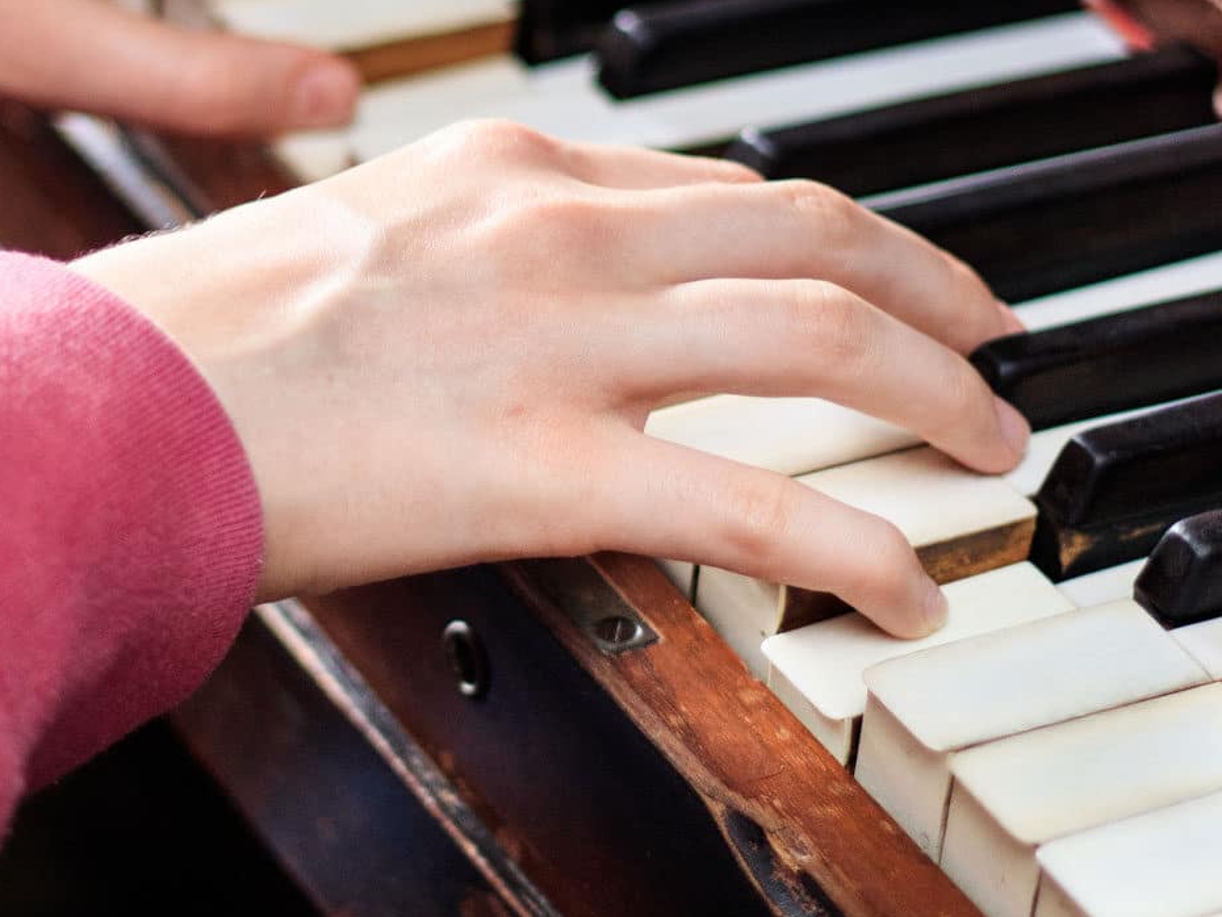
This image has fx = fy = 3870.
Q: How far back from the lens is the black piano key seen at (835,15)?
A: approximately 69.9 centimetres
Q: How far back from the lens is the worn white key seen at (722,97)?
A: approximately 68.4 centimetres
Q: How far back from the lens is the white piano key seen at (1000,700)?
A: approximately 54.8 centimetres
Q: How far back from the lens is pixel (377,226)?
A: approximately 58.5 centimetres
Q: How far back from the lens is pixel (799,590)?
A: approximately 56.4 centimetres
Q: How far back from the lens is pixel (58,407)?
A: approximately 54.0 centimetres
